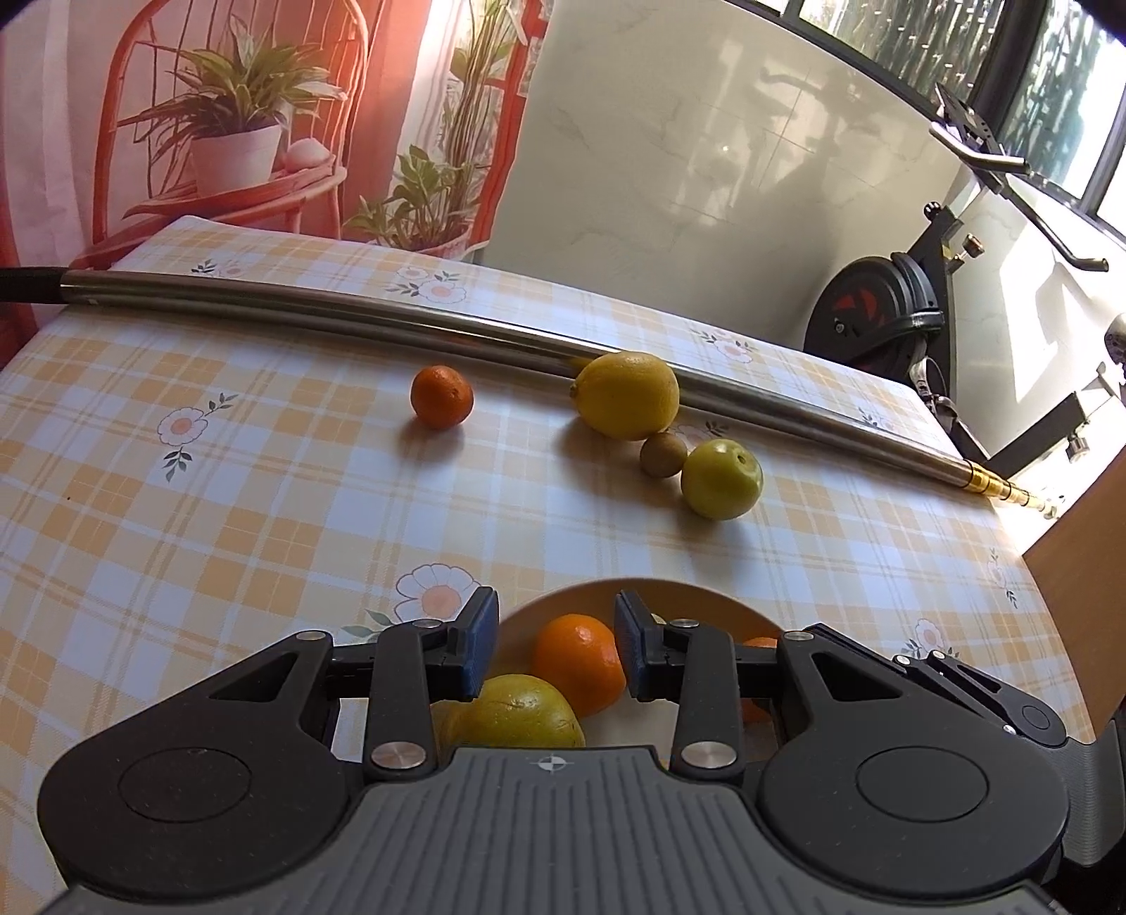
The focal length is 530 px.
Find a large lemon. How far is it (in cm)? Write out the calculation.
Location: (627, 395)
Edge pixels: (571, 395), (678, 395)
Span in the image = 678 - 571 = 107 px
True span: about 6.3 cm
Depth = focal length * true span / span in the image = 530 * 6.3 / 107 = 31.2 cm
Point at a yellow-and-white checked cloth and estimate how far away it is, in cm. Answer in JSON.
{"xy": [209, 490], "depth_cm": 22.1}
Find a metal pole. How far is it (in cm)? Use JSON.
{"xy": [310, 310], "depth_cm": 30.9}
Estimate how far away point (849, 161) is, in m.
1.124
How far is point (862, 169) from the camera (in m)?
1.133
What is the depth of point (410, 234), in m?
0.927
